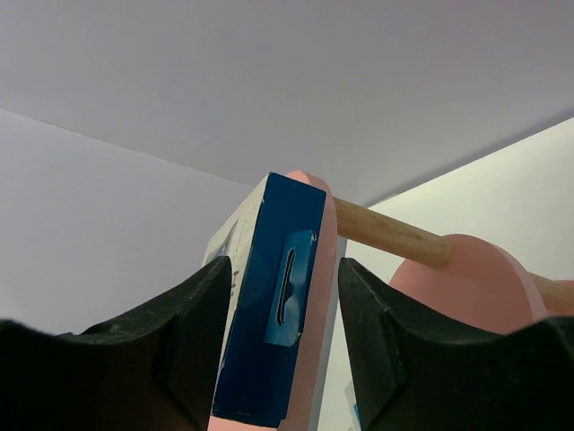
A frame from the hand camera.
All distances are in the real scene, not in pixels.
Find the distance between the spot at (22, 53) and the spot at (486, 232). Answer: 79.0 cm.
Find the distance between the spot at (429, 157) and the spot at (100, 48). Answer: 56.4 cm.
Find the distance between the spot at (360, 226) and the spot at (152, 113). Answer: 53.9 cm.
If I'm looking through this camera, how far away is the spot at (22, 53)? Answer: 57.6 cm.
